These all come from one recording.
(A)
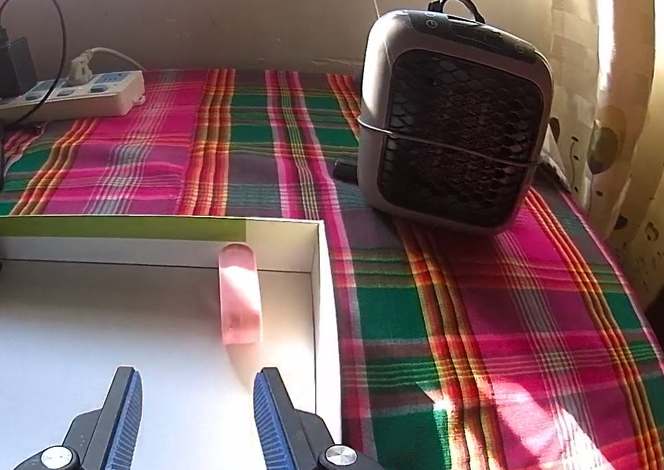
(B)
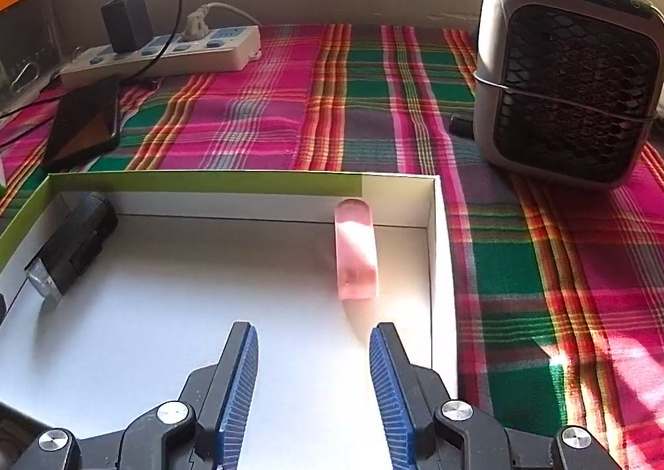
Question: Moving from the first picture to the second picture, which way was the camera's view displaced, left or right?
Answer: left

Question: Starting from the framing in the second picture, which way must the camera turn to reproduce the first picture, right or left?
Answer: right

